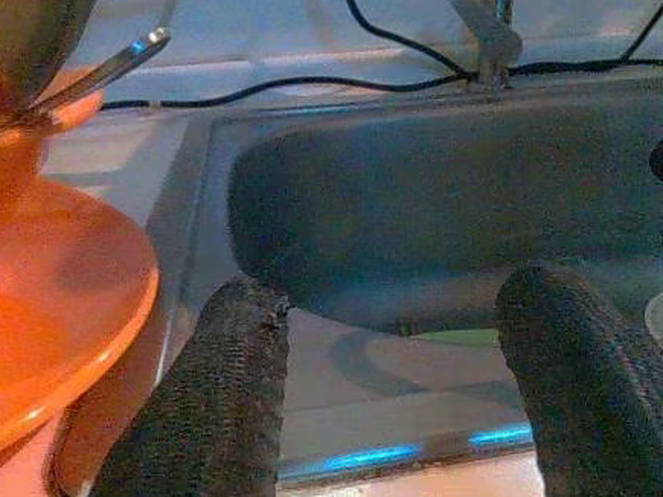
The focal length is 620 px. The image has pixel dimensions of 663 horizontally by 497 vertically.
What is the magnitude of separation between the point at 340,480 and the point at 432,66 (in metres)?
0.487

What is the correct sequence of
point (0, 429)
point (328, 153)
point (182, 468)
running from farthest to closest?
1. point (328, 153)
2. point (0, 429)
3. point (182, 468)

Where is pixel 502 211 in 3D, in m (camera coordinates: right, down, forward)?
(0.147, -0.032, 0.528)

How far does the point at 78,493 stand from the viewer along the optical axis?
0.130 meters

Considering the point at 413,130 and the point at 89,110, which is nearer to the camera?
the point at 89,110

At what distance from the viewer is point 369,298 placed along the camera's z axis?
0.510 meters

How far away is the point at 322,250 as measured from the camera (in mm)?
490

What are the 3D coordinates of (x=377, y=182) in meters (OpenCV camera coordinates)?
(0.037, -0.053, 0.500)

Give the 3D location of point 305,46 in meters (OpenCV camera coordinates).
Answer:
(-0.023, -0.178, 0.550)

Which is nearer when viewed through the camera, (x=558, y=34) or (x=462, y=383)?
(x=462, y=383)

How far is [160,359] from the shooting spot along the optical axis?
0.173 m

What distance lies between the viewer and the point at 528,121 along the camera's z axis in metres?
0.507

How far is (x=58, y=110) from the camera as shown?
16.4 cm

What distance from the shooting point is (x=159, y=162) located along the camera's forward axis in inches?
15.63

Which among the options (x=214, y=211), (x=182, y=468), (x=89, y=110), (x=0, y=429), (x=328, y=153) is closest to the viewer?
(x=182, y=468)

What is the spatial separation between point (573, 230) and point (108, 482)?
1.750 ft

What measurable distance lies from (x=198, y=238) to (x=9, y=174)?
0.104 m

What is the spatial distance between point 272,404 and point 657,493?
48 millimetres

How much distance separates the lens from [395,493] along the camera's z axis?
0.125 m

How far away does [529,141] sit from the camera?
512mm

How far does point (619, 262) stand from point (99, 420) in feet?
1.646

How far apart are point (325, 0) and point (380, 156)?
5.91 inches

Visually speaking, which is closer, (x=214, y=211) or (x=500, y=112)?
(x=214, y=211)
